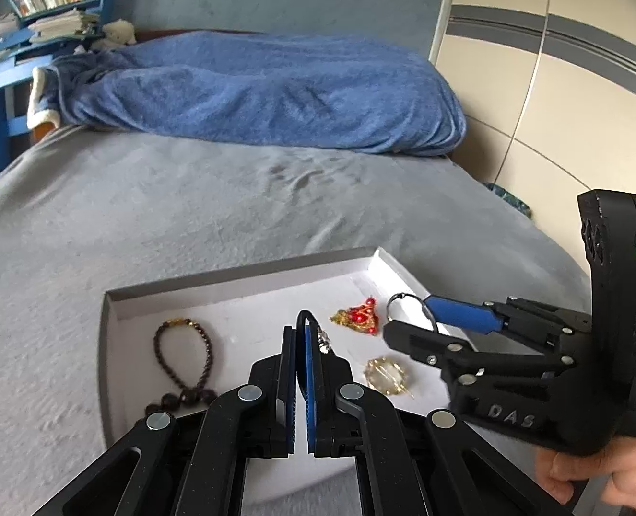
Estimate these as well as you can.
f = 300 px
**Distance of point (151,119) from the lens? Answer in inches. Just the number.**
25.0

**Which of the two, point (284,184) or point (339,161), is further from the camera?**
point (339,161)

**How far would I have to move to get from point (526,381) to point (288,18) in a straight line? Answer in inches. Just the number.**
67.2

